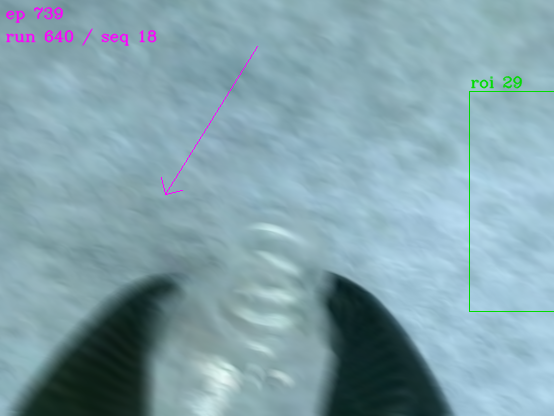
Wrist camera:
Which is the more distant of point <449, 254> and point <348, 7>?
Point <449, 254>.
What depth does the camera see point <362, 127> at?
0.126 metres.
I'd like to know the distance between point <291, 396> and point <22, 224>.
0.095 metres.
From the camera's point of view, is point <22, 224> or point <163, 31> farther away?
Point <22, 224>.
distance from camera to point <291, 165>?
0.132 metres.
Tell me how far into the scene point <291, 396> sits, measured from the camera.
0.141 metres.
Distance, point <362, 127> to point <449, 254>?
0.048 metres.
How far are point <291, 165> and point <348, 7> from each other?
0.042 metres.
